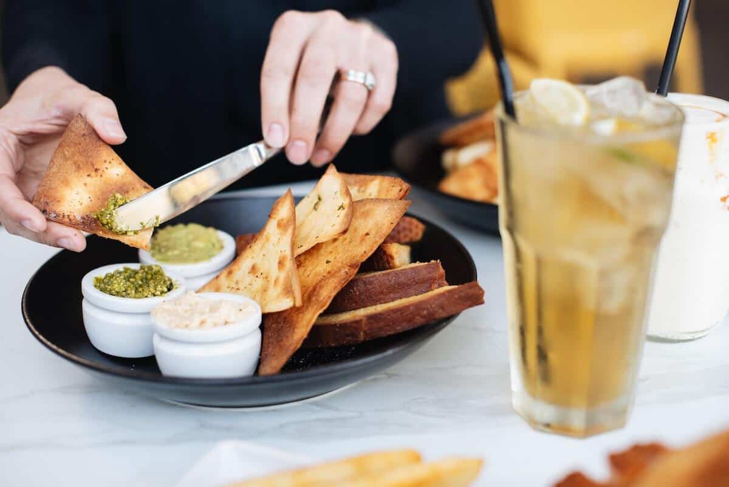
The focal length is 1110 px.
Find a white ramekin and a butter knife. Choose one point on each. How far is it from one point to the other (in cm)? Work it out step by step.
White ramekin: pixel (211, 345), depth ≈ 58.9 cm
Butter knife: pixel (192, 187), depth ≈ 71.5 cm
Difference across the image ≈ 9.5 cm
Depth difference = 71.5 - 58.9 = 12.6 cm
Straight-line distance = sqrt(difference across the image^2 + depth difference^2) = sqrt(9.5^2 + 12.6^2) = 15.8 cm
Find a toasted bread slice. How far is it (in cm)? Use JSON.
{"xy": [393, 317], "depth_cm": 60.3}
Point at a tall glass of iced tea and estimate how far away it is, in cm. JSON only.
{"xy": [582, 244], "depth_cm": 52.2}
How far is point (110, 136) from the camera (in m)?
0.699
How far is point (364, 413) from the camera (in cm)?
60.6
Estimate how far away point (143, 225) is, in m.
0.682
